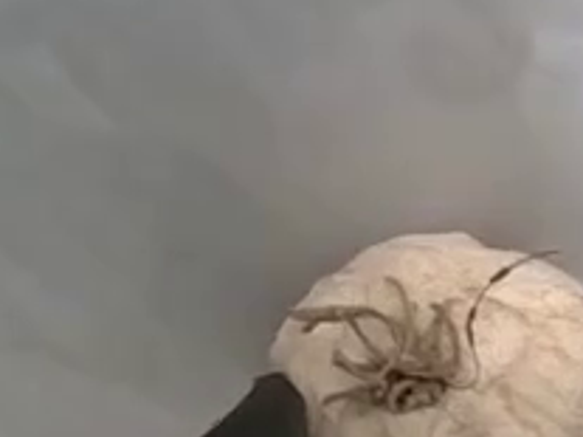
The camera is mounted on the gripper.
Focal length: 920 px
Is the surface at x=26, y=317 more remote from the camera than the white bulb located at x=457, y=413?
Options: No | Yes
Answer:
Yes
Depth of the surface at x=401, y=218 from the viewer?
Options: 169 millimeters | 369 millimeters | 250 millimeters | 114 millimeters
Answer:
114 millimeters
the camera and the surface at x=418, y=286 more than 60 millimeters apart?
Options: Yes | No
Answer:
Yes
How far from the camera would you say the surface at x=305, y=80 is?
Options: 215 millimeters | 104 millimeters
Answer:
104 millimeters
How far is the white bulb located at x=457, y=413 to the surface at x=26, y=317?
Options: 41 millimeters | 18 millimeters | 61 millimeters | 27 millimeters
Answer:
61 millimeters
